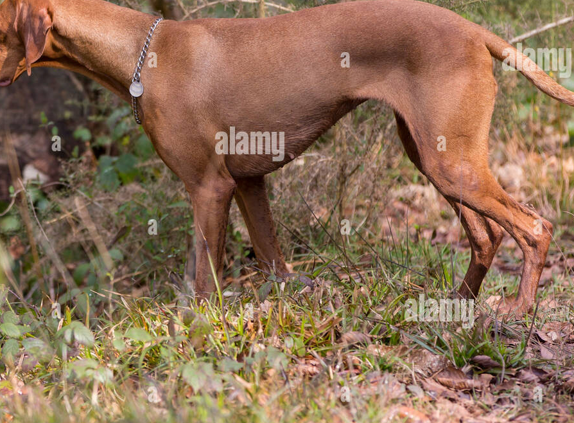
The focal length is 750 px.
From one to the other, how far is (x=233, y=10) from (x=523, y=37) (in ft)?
6.52

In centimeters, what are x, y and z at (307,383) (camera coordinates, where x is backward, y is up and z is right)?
(-325, -73, 8)

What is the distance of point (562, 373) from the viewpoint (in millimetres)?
3514

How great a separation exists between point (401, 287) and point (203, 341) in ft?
3.69

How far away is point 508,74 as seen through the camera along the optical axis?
554cm

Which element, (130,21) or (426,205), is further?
(426,205)

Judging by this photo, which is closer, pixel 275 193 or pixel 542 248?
pixel 542 248

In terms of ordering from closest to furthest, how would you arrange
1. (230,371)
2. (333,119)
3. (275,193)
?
(230,371), (333,119), (275,193)

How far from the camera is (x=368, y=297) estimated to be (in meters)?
3.91

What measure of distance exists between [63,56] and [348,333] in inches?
85.3

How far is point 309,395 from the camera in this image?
315 centimetres

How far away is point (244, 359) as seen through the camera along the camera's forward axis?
3391 millimetres

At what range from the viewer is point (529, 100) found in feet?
19.7

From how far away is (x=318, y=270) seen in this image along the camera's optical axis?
4.33m

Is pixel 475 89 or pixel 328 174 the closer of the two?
pixel 475 89

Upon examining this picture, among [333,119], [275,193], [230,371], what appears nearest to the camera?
[230,371]

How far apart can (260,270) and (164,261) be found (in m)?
1.42

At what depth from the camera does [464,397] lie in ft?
11.0

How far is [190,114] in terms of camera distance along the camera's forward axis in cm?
387

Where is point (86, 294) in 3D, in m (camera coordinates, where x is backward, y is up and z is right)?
(-4.17, -0.47, -1.12)

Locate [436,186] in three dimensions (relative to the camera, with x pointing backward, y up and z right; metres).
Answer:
(-3.76, 0.13, 0.74)

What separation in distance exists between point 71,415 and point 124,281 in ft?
7.57

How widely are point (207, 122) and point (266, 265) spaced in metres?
0.95
